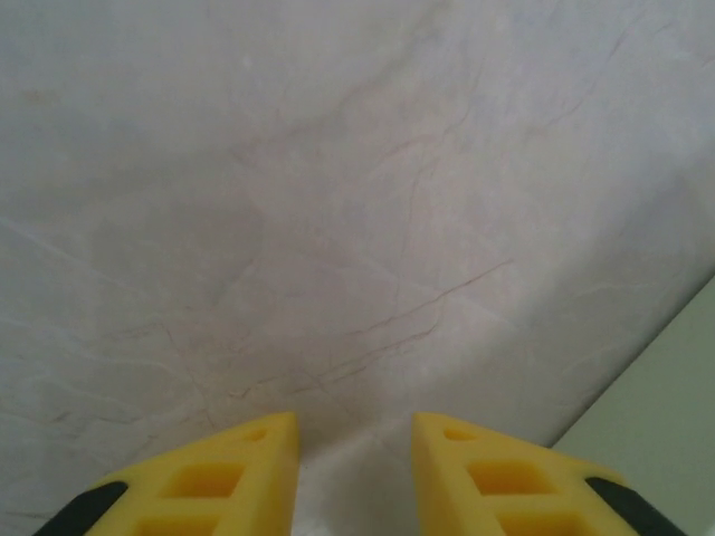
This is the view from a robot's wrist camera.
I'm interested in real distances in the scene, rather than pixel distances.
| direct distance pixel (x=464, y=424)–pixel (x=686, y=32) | 14.1 cm. |
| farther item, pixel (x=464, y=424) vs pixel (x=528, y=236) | Pixel (x=528, y=236). |
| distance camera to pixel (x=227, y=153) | 9.0 cm. |
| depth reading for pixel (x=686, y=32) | 13.4 cm. |
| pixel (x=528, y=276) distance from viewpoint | 11.7 cm. |
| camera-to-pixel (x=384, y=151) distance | 10.1 cm. |
